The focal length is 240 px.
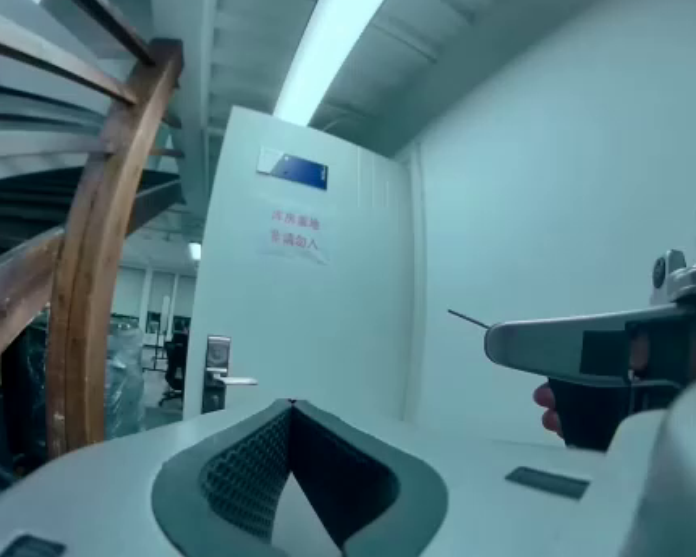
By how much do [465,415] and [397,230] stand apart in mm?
756

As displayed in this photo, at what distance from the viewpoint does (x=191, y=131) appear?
1.197 meters

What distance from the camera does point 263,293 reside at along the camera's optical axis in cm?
73.1

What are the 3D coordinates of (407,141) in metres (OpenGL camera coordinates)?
(0.331, 0.706, -1.212)

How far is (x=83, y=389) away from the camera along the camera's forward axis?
0.391m

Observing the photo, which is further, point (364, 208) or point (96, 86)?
point (364, 208)

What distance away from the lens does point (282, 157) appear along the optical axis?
2.706 ft

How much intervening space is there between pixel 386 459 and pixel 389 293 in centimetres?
95.3

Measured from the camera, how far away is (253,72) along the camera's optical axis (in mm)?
1070

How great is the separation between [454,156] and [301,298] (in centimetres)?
84.8

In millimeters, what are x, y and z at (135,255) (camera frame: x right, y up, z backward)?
(-3169, 385, -2797)

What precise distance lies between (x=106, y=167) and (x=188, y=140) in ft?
3.322

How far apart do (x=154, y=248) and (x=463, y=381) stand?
13.145 ft

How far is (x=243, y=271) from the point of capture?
706 millimetres

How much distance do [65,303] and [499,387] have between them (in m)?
1.320

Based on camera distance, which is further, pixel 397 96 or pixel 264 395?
pixel 397 96

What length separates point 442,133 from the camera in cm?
102.2

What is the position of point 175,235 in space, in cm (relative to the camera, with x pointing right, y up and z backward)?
(-256.6, 68.1, -306.8)

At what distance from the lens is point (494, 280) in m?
0.792

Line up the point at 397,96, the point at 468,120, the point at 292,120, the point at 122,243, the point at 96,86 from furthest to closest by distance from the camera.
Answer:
the point at 397,96 > the point at 292,120 > the point at 468,120 > the point at 122,243 > the point at 96,86

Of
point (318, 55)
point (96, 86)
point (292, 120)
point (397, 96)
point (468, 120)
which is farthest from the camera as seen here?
point (397, 96)

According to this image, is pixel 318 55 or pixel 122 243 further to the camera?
pixel 318 55

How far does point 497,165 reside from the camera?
807mm
